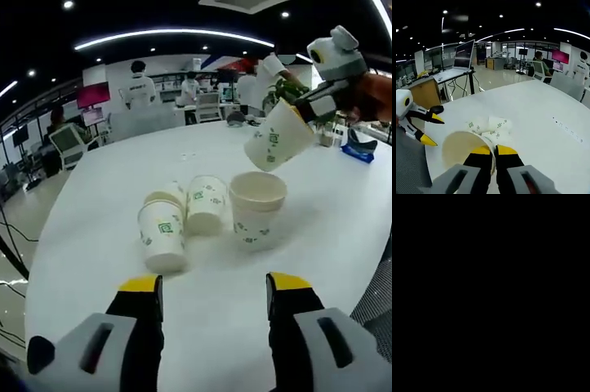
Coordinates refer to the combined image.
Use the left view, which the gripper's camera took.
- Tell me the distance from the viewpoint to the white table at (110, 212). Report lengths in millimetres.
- About 360 millimetres.
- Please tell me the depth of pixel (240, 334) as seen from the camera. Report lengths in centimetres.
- Somewhere near 14.0 centimetres.
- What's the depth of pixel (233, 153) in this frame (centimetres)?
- 58.3 centimetres, roughly.
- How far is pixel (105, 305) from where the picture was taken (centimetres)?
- Around 17.9 centimetres.
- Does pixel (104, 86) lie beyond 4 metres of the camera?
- Nope.
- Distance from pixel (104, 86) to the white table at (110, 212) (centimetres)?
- It's about 281.3 centimetres.
